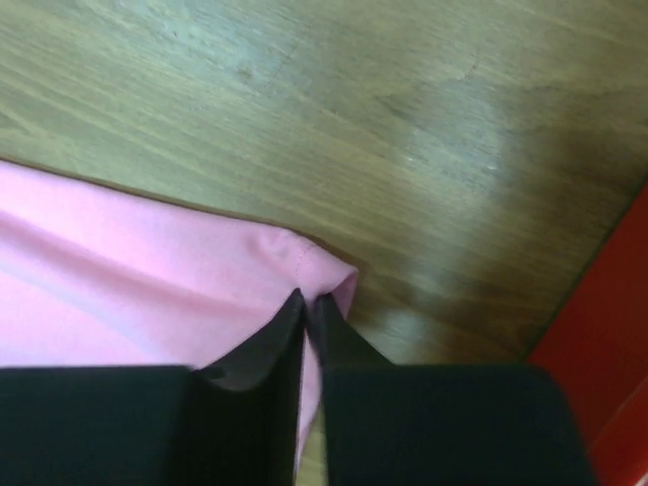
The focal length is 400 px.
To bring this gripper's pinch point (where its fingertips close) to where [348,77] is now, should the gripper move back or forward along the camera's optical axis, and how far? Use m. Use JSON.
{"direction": "back", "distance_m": 0.019}

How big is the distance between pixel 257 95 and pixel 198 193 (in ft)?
0.137

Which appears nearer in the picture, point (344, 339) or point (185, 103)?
point (344, 339)

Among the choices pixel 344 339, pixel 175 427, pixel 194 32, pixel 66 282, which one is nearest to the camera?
pixel 175 427

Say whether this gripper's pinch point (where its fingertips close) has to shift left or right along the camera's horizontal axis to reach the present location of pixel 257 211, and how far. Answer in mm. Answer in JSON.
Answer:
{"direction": "left", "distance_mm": 19}

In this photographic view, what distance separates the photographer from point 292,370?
0.294 ft

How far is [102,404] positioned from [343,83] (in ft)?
0.397

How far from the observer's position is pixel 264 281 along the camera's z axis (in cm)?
15.4

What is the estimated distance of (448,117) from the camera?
130 mm

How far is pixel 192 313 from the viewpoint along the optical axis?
16.2 cm

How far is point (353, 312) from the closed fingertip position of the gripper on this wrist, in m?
0.019

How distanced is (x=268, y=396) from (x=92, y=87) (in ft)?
0.434

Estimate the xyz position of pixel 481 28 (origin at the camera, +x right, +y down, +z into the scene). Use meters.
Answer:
(0.048, -0.067, 0.121)

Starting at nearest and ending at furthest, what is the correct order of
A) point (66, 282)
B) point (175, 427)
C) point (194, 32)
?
point (175, 427)
point (194, 32)
point (66, 282)

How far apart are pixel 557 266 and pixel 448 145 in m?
0.060

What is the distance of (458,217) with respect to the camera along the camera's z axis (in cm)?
14.0

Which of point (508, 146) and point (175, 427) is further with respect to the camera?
point (508, 146)

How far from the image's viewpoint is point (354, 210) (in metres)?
0.143

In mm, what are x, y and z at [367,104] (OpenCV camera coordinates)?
(13, -47, 132)

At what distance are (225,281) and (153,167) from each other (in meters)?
0.050

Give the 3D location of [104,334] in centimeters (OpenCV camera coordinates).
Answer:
(-9.6, 3.9, 17.1)

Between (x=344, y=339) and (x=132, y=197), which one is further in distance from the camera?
(x=132, y=197)

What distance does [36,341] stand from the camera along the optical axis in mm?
176

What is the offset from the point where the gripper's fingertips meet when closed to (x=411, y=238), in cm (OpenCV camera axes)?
(3.7, -2.2, -0.5)

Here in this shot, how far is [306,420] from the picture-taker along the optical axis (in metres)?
0.048

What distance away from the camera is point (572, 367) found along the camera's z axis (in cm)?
11.7
